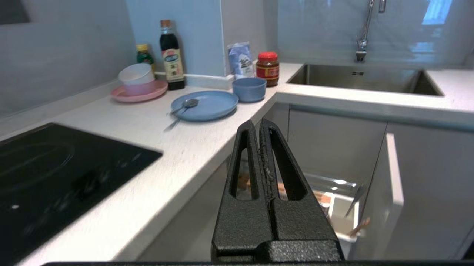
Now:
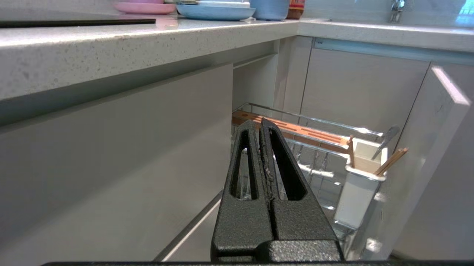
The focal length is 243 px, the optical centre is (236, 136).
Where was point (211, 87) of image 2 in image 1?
[213, 188]
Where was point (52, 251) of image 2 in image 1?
out of view
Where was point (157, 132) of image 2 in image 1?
[180, 243]
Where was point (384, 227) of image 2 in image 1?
out of view
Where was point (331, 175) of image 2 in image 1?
hidden
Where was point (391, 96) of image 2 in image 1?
[360, 148]
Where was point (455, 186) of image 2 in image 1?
[420, 214]
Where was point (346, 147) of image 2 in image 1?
[326, 204]
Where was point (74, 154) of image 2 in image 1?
out of view
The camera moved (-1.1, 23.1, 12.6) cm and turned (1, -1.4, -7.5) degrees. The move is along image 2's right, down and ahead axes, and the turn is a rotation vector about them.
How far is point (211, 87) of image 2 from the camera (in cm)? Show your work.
Same point in image 1: (213, 188)
Lens distortion: small
Corrected for the turn = (213, 188) rotated by (-1, 1.4, 7.5) degrees = (212, 189)
Parallax in y = 189 - 87 = 102 px
Pixels from centre = 189 - 136 = 53 px
Depth = (focal length * move down - pixels from centre * move ahead) / parallax = (243 * 23.1 - 53 * 12.6) / 102 = (5613.3 - 667.8) / 102 = 4945.5 / 102 = 48.5 cm
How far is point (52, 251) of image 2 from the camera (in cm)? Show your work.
Same point in image 1: out of view, so can't triangulate
Depth by eye ≈ 29.7 cm
